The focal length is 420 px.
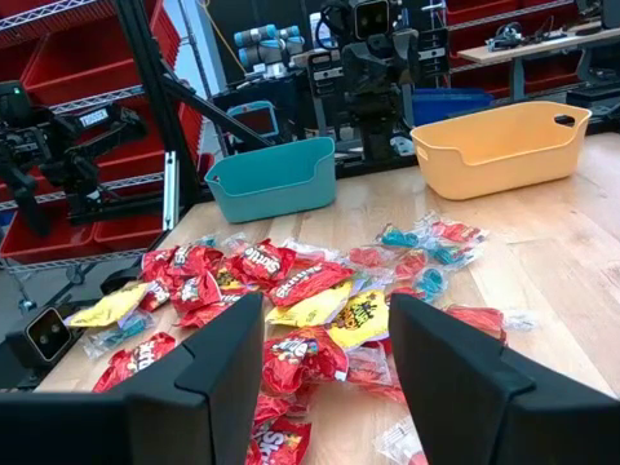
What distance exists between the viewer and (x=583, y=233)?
438mm

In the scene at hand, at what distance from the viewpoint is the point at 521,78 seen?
2.843 metres

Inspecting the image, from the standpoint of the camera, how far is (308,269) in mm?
450

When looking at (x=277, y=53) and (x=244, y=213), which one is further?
(x=277, y=53)

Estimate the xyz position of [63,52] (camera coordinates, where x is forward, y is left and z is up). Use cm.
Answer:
(138.9, 84.9, 62.2)

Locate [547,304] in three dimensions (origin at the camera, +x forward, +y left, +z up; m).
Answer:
(0.352, -0.195, -0.059)

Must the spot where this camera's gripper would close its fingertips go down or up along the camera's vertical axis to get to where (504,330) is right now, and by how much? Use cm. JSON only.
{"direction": "down", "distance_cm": 5.6}

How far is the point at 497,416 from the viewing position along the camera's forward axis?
62 mm

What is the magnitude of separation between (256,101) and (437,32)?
197.2 cm

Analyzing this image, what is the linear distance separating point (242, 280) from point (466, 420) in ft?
1.353

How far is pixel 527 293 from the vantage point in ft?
1.209

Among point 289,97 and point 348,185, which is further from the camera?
point 289,97

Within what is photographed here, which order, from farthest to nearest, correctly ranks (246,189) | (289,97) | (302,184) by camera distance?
(289,97), (246,189), (302,184)

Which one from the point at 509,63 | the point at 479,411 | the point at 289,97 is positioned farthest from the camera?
the point at 509,63

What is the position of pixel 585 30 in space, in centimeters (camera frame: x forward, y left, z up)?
(267.1, -170.6, 125.5)

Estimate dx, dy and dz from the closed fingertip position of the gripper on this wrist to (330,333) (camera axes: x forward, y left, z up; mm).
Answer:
(240, -11, -65)

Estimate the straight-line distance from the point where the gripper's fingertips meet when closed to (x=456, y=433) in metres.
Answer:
0.044

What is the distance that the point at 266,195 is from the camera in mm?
621

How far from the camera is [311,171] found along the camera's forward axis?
691mm

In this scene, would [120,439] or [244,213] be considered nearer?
[120,439]

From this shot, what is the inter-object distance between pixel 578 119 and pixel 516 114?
3.97 inches

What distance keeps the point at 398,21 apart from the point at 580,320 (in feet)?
1.430

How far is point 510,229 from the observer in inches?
18.70

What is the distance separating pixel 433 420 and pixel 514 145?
666 mm

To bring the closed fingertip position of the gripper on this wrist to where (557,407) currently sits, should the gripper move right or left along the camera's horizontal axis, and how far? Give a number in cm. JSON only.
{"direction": "right", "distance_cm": 2.8}

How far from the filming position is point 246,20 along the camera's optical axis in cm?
289.8
